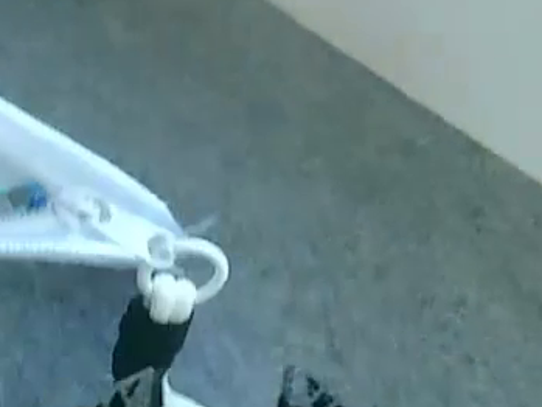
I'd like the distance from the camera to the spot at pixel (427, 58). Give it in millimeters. Around 506 millimeters
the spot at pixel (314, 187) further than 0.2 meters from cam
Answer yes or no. Yes
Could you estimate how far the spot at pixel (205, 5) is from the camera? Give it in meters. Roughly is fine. Around 0.56 meters
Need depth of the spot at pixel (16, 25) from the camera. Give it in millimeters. Around 486 millimeters
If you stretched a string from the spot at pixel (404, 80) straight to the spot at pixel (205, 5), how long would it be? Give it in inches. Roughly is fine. Around 7 inches
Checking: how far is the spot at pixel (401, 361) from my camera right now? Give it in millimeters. Around 351 millimeters
